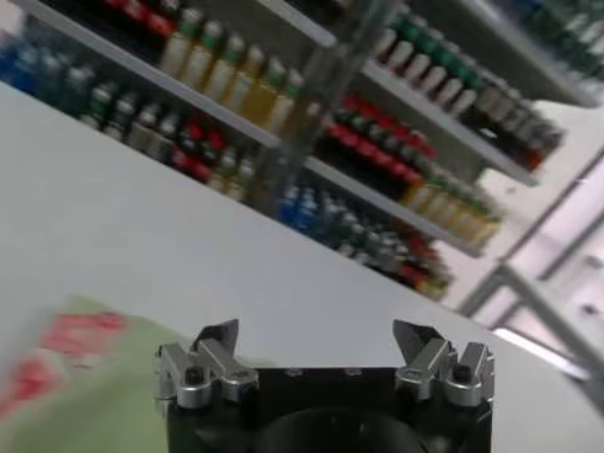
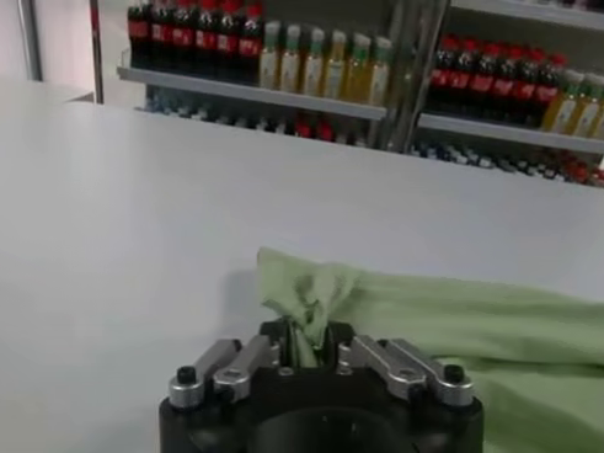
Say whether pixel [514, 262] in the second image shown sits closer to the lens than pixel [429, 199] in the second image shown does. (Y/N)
Y

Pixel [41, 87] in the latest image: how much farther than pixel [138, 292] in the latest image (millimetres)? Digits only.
357

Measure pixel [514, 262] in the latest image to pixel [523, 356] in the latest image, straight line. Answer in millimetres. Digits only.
144

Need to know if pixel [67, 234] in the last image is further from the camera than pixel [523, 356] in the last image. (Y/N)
Y

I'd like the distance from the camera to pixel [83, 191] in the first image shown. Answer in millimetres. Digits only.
400

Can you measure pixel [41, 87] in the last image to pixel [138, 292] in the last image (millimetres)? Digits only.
534

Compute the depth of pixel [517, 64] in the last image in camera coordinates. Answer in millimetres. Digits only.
1341

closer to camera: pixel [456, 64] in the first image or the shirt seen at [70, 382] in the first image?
shirt seen at [70, 382] in the first image

